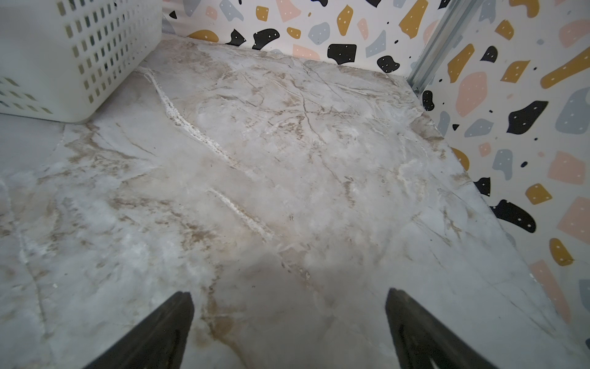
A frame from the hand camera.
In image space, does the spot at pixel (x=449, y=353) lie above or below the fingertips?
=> below
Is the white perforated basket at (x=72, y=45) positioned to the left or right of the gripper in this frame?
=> left
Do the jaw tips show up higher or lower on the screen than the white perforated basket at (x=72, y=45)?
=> lower
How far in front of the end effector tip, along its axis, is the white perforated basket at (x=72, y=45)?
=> 0.120 metres
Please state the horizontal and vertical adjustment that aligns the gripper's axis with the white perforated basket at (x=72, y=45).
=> 0.167 metres left; 0.106 metres up
